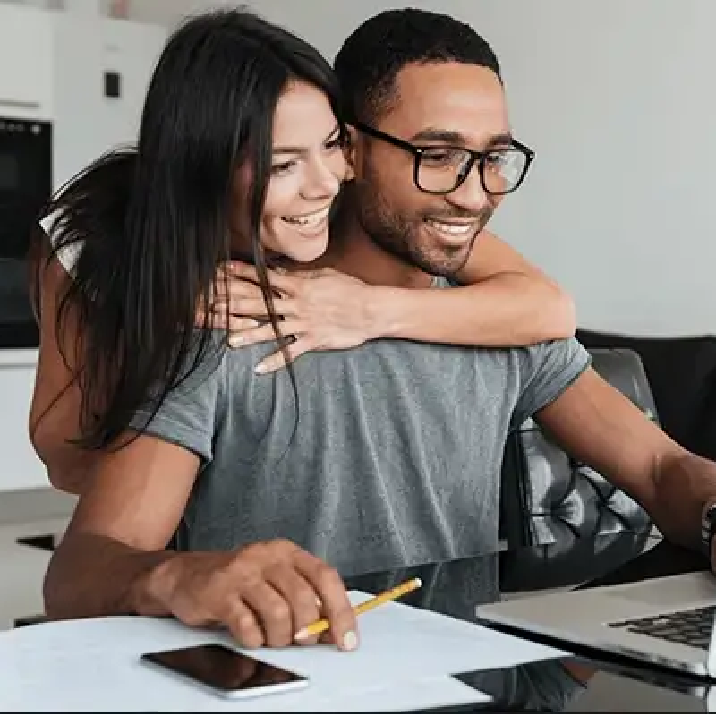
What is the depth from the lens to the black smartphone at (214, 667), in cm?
96.5
